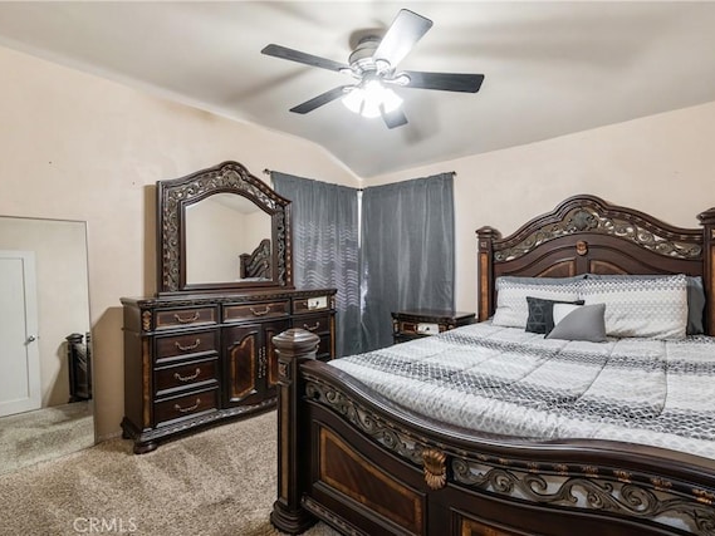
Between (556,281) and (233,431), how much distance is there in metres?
2.70

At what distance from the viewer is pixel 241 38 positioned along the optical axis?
236cm

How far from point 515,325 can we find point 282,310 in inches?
75.8

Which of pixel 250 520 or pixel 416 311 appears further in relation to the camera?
pixel 416 311

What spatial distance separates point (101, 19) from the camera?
224cm

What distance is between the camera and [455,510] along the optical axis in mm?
1194

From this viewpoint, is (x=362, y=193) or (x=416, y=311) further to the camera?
(x=362, y=193)

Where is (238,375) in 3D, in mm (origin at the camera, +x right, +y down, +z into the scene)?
(-946, 860, 3046)

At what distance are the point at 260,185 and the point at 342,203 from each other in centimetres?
114

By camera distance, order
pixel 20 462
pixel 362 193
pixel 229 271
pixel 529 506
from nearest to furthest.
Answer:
pixel 529 506 < pixel 20 462 < pixel 229 271 < pixel 362 193

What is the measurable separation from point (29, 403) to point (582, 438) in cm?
310

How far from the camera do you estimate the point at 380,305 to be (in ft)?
14.4

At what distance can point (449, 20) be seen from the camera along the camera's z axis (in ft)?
6.92

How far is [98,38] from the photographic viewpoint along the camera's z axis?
2395 mm

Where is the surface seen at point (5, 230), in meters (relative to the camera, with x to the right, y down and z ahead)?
(-2.17, -0.23, 2.42)

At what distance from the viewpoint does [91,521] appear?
1.86 m

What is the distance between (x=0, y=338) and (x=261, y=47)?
242 centimetres

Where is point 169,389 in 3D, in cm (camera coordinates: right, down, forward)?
(-132, 85, 270)

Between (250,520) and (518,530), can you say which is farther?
(250,520)

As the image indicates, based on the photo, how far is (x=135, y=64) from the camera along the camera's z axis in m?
2.66

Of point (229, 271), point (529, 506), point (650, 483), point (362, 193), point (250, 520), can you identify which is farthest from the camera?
point (362, 193)

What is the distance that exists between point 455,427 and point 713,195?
2.73 m

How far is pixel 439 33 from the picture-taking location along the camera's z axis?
221cm
